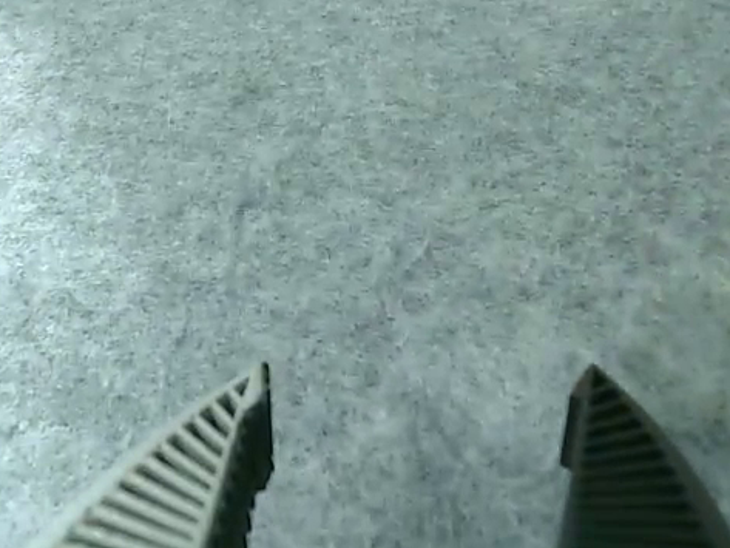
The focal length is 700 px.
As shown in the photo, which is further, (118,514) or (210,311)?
(210,311)

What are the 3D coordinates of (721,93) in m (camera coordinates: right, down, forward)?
(0.112, -0.057, 0.222)

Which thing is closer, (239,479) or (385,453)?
(239,479)

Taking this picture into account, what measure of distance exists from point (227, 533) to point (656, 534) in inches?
2.15

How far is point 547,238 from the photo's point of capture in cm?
20.3

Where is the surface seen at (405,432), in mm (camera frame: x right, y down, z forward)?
(10, 41, 178)

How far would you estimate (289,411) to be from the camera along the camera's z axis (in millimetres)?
183

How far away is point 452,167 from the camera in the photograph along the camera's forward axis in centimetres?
21.7

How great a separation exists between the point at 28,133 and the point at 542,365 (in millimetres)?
185

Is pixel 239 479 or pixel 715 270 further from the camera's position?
pixel 715 270

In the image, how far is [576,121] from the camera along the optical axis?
22.2 centimetres

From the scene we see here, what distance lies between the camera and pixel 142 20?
260 mm

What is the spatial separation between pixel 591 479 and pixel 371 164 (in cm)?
14.1

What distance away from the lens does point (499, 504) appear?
169 mm

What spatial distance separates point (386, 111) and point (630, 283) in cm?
9.4

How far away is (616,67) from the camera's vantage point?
0.232 metres

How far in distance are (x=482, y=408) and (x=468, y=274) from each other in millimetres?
39

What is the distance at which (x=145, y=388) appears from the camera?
189 millimetres

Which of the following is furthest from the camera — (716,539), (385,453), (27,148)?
(27,148)

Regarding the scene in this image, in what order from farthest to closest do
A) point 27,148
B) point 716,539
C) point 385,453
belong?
point 27,148 > point 385,453 > point 716,539

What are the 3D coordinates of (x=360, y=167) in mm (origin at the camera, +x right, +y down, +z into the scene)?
(-1, -34, 220)

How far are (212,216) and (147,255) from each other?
23 millimetres

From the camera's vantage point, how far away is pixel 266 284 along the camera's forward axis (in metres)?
0.201
